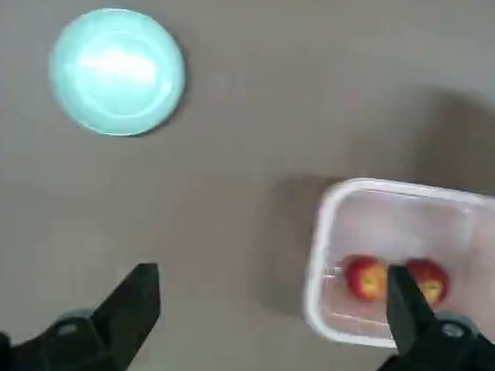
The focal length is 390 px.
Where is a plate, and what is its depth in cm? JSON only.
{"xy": [118, 70], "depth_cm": 62.5}
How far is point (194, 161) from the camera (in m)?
0.659
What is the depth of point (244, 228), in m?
0.675
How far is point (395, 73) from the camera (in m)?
0.686
